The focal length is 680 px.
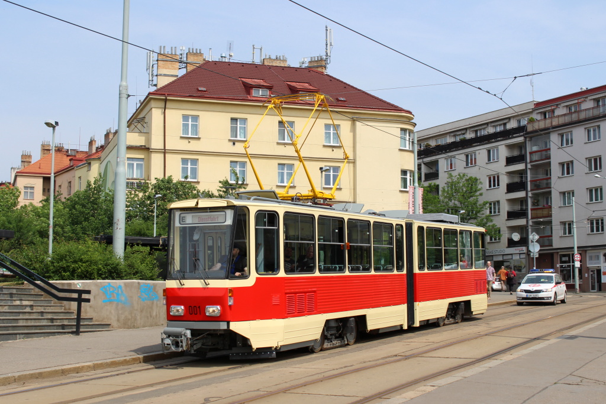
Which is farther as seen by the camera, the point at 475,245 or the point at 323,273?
the point at 475,245

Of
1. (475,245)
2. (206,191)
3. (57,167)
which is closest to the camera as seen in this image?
(475,245)

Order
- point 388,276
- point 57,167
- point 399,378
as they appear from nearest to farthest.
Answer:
point 399,378, point 388,276, point 57,167

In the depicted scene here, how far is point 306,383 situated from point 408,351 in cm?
411

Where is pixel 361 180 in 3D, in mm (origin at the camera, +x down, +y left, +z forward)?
(-1495, -4090, 47625)

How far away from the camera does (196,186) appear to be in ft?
148

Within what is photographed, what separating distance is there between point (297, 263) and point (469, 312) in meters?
9.33

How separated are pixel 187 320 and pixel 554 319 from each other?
13.1 metres

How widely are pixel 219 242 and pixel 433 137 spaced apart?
230 ft

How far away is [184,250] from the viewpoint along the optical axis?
1177cm

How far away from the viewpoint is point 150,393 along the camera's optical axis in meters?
8.84

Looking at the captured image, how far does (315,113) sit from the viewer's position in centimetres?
4497

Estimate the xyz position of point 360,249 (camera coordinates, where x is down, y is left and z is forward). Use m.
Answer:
(1.00, -1.21, 14.41)

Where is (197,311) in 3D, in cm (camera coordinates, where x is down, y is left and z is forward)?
(183, 175, 1134)

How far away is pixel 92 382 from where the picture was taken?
9875 mm

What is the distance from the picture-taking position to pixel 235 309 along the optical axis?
36.5 ft

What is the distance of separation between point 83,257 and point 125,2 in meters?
6.29

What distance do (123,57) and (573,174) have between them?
50.9 m

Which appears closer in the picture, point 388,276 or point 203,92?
point 388,276

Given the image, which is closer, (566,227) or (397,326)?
(397,326)

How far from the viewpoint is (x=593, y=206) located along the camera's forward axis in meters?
56.9

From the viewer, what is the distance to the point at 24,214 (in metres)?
51.4

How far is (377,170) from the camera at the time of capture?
48062 millimetres
